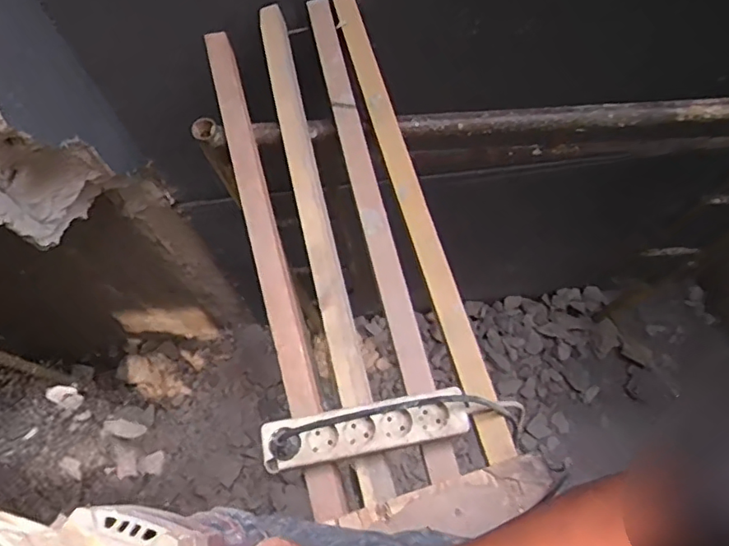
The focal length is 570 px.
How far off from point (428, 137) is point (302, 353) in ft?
1.527

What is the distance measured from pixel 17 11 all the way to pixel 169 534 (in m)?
0.940

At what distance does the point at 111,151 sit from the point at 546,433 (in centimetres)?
201.5

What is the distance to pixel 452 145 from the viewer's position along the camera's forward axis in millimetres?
1034

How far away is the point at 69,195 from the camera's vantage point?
3.789 ft

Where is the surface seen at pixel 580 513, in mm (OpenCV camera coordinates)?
(145, 162, 381)

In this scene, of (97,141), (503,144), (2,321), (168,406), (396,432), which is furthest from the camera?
(168,406)

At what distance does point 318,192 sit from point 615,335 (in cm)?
210.1

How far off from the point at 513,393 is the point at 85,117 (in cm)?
194.3

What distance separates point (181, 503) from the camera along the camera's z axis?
2274 mm

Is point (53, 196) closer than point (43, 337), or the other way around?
point (53, 196)

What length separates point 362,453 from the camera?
0.671 meters

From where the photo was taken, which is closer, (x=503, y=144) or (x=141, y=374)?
(x=503, y=144)

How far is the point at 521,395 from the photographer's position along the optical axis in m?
2.452

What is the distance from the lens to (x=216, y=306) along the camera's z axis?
7.901ft

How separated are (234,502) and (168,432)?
466mm

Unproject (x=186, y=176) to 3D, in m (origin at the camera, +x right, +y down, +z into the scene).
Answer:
(-0.441, -0.240, 1.404)

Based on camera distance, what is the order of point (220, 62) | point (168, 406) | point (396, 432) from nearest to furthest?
point (396, 432)
point (220, 62)
point (168, 406)

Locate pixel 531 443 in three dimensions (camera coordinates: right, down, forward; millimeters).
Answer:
(705, 721, 2397)

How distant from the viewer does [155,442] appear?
2.460m

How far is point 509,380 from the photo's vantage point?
2447mm

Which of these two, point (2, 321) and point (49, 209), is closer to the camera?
point (49, 209)

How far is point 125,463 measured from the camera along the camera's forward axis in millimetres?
1072
